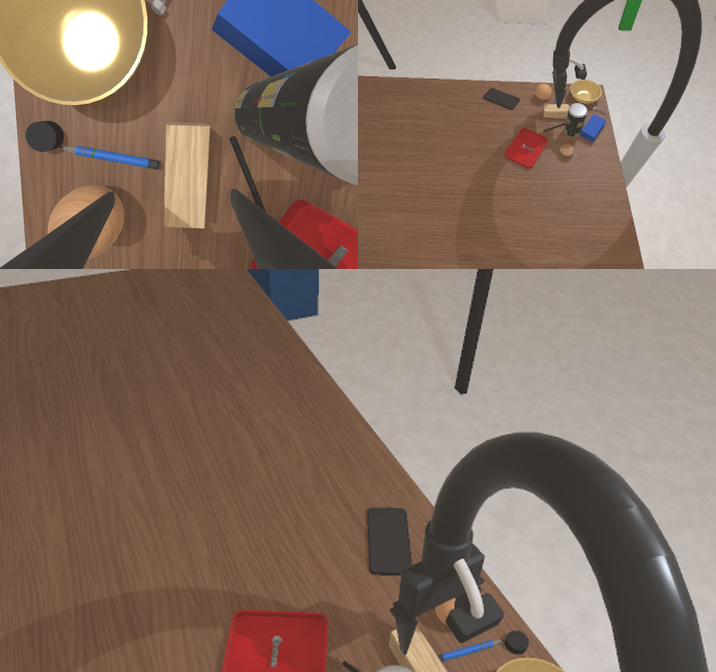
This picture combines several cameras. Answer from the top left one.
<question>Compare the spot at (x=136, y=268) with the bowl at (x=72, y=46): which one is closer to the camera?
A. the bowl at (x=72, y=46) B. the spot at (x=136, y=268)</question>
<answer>A. the bowl at (x=72, y=46)</answer>
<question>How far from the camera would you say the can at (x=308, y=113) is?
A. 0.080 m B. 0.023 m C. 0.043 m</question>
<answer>A. 0.080 m</answer>
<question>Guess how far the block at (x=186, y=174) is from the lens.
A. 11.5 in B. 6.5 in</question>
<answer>B. 6.5 in</answer>
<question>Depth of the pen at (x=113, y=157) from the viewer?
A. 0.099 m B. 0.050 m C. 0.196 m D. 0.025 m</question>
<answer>C. 0.196 m</answer>
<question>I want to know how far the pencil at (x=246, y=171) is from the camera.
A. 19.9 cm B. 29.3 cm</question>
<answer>A. 19.9 cm</answer>
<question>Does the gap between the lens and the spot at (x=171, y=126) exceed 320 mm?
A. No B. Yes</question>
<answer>A. No</answer>
